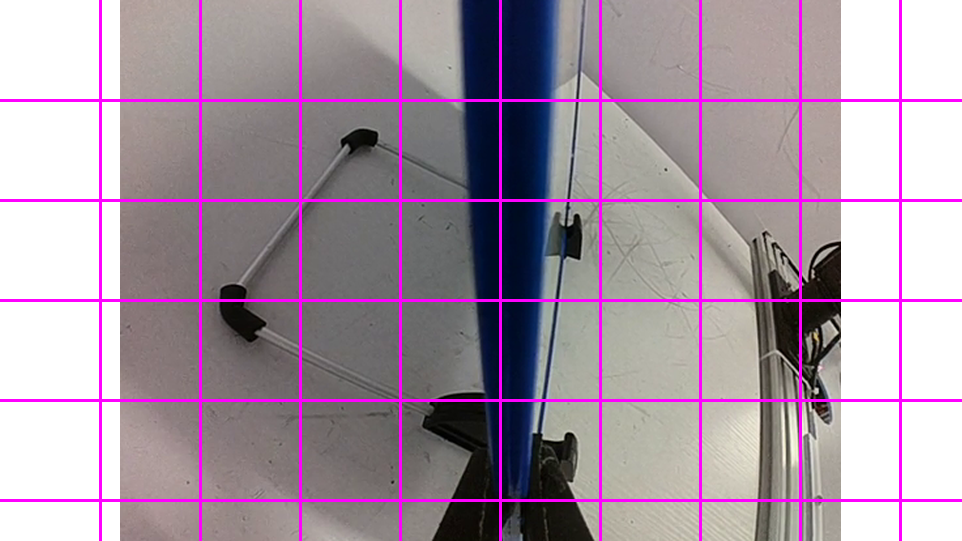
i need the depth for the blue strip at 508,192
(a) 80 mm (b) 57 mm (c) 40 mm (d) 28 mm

c

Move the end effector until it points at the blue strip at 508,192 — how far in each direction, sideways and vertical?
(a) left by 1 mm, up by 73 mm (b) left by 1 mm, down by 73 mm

a

